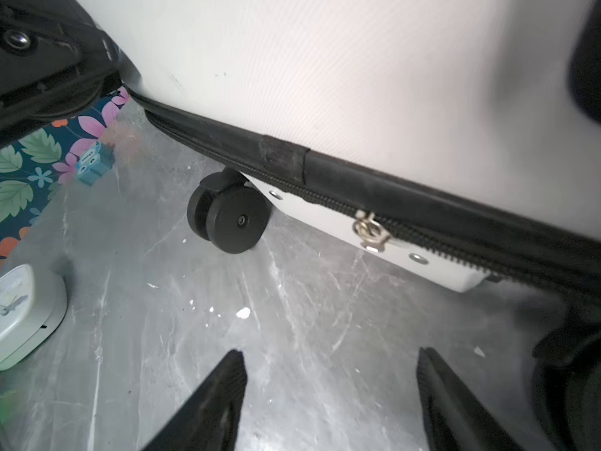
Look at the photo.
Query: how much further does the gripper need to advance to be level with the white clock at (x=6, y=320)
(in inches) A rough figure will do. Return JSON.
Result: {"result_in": 6}
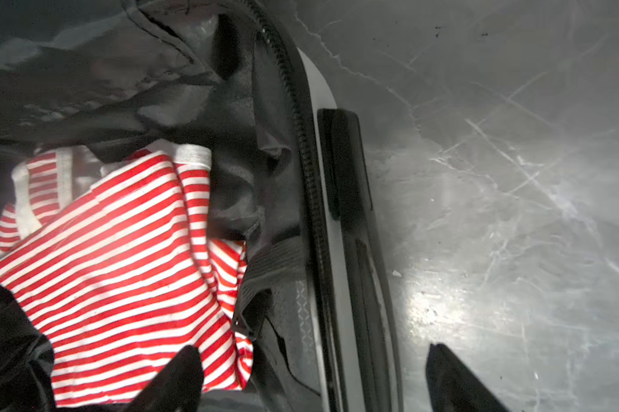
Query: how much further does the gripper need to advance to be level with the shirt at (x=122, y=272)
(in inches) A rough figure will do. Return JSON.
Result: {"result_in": 4}
